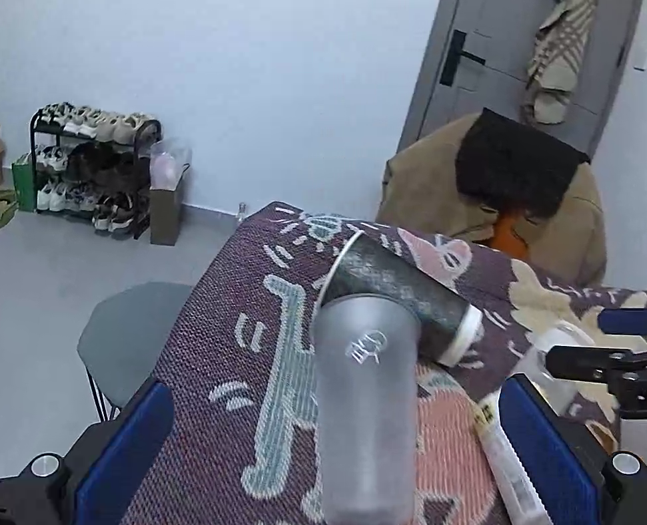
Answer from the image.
[INFO] the spot at pixel (544,190) distance from lens: 0.9 metres.
[INFO] dist the spot at pixel (543,492) to the spot at pixel (544,190): 0.9 metres.
[INFO] measured depth of the spot at pixel (44,12): 1.4 metres.
